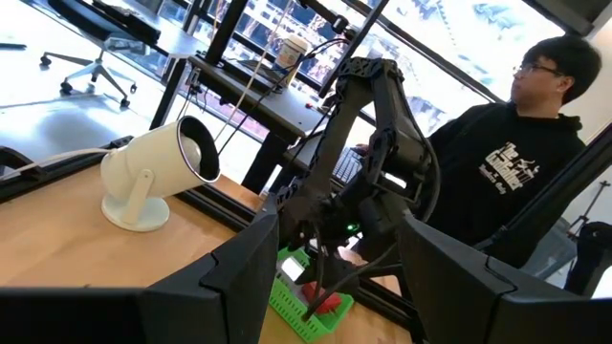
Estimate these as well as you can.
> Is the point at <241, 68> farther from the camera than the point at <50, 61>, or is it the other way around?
The point at <50, 61>.
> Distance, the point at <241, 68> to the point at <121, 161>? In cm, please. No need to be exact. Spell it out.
Seventy centimetres.
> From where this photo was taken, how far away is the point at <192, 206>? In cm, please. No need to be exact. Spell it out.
Sixty-two centimetres.
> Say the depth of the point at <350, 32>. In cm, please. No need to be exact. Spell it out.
One hundred four centimetres.
